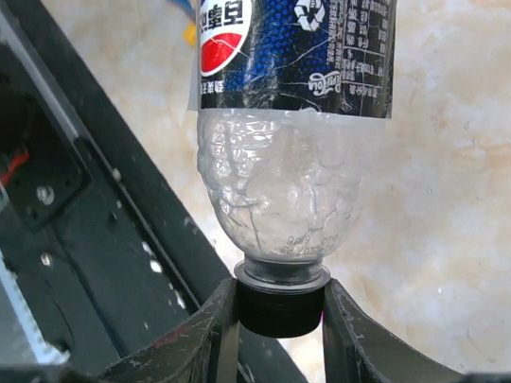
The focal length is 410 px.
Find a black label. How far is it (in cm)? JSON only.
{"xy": [298, 54], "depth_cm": 9.8}
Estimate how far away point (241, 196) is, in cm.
11.0
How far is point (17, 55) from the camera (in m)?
0.391
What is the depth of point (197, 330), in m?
0.091
